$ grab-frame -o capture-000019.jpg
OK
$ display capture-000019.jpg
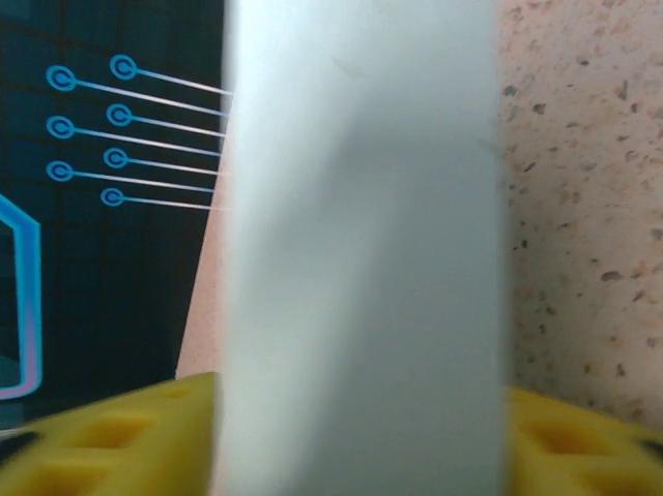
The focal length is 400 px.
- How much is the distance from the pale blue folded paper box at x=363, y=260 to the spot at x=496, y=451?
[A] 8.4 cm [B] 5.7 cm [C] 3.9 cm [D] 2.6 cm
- [C]
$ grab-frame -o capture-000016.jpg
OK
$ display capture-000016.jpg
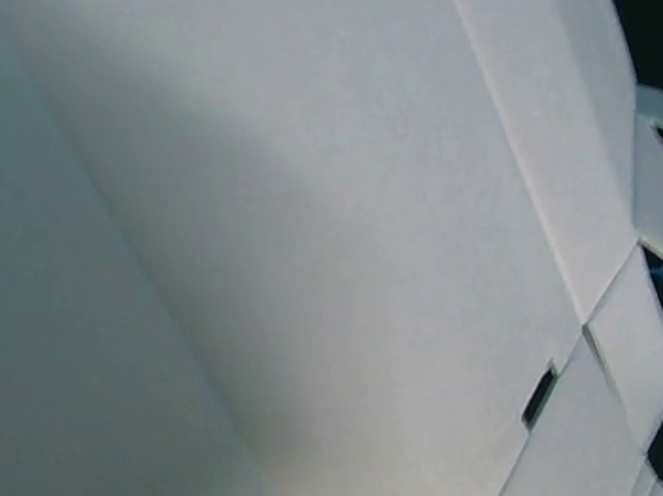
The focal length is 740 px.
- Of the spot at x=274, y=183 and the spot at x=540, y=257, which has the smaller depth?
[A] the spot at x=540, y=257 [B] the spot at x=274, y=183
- [B]
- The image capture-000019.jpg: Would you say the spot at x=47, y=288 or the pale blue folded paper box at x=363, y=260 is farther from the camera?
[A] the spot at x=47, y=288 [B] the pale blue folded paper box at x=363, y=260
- [A]
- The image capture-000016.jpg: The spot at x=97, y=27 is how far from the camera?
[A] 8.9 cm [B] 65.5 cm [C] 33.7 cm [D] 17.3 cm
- [A]
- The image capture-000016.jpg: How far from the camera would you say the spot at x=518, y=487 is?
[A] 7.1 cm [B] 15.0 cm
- [B]
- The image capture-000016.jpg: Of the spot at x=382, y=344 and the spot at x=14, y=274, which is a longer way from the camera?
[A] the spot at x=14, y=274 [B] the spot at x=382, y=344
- [B]
